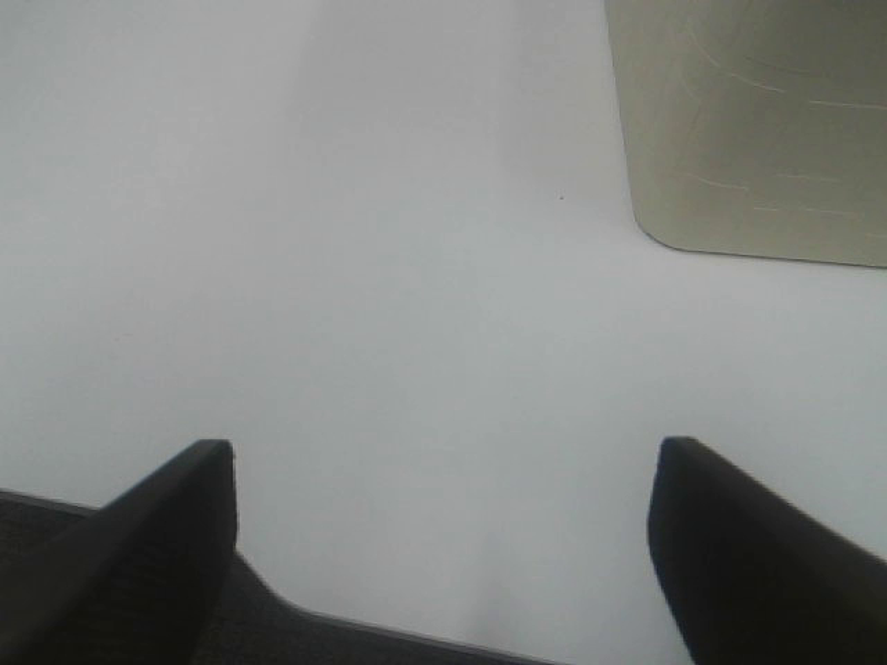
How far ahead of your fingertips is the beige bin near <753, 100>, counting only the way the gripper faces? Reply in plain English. Along the gripper's pointing direction, the beige bin near <753, 100> lies ahead of the fingertips by 0.234 m.
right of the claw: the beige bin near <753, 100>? Yes.
